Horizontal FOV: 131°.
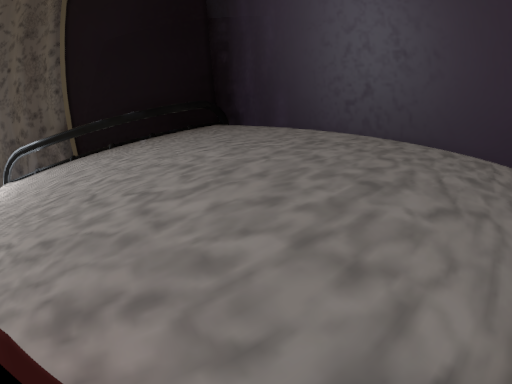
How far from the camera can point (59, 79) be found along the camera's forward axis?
0.621m

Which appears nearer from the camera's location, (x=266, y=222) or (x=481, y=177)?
(x=266, y=222)

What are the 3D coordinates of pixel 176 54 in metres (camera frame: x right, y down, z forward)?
(-0.425, -0.736, 0.990)

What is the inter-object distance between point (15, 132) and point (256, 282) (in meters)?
1.228

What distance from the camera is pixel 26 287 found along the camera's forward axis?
76 mm

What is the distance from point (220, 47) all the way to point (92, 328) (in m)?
1.238

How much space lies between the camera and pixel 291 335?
6.4 centimetres

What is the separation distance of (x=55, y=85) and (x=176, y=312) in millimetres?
1115

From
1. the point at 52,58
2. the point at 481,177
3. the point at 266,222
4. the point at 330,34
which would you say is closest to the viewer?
the point at 266,222

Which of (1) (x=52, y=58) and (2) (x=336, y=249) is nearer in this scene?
(2) (x=336, y=249)

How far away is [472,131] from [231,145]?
0.511 meters

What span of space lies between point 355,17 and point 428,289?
64.2 centimetres

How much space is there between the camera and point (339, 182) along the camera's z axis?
186 mm

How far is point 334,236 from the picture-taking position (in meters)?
0.115

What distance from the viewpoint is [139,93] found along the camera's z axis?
0.951 m

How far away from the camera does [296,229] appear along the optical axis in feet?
0.413

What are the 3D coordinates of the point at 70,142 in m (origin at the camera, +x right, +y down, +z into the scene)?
(-0.828, -0.221, 0.741)

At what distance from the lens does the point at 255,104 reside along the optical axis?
90.8cm

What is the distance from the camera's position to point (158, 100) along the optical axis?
101.9 centimetres

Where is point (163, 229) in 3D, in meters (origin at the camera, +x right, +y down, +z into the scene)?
(-0.061, 0.025, 0.139)

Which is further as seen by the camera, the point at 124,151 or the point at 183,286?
the point at 124,151

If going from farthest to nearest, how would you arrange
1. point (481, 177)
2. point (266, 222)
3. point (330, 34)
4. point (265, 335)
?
point (330, 34) > point (481, 177) > point (266, 222) > point (265, 335)

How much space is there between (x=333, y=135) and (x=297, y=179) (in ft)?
0.890
